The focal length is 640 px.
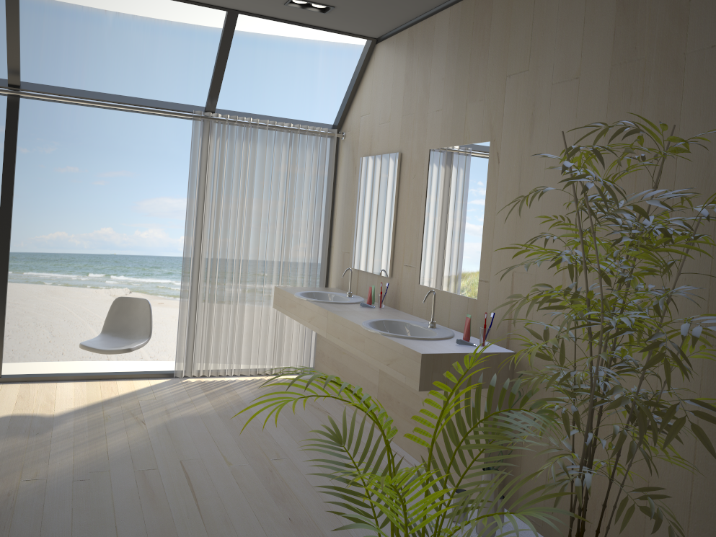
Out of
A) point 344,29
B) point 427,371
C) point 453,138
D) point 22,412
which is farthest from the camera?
point 344,29

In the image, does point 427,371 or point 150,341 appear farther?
point 150,341

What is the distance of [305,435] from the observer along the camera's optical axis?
4.05 m

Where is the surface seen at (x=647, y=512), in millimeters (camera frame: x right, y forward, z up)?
(820, 1853, -690)

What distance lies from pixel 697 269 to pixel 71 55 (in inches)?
567

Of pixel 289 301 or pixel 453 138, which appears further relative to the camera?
pixel 289 301

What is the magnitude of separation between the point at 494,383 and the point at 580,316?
0.33 meters

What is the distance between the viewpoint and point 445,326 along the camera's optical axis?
3.78m

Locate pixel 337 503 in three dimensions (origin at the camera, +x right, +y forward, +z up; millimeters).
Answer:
(-55, 1725, -619)

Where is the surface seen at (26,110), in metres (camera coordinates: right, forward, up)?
(-7.06, 13.40, 3.36)

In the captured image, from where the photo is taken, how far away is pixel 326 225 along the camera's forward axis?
537 centimetres

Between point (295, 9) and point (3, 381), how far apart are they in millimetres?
3346

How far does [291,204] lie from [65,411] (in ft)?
7.35

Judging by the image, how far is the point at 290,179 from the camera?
5.25 m

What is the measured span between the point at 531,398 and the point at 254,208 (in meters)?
2.87

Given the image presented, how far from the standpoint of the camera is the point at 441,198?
3.88 meters

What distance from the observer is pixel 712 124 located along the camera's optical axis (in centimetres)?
222

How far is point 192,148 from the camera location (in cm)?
489

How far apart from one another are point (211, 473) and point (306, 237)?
92.8 inches

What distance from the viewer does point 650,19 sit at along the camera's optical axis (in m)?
2.47

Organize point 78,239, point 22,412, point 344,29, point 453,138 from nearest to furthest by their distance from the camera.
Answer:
point 453,138
point 22,412
point 344,29
point 78,239

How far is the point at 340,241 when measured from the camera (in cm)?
532

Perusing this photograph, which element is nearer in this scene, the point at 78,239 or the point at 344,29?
the point at 344,29
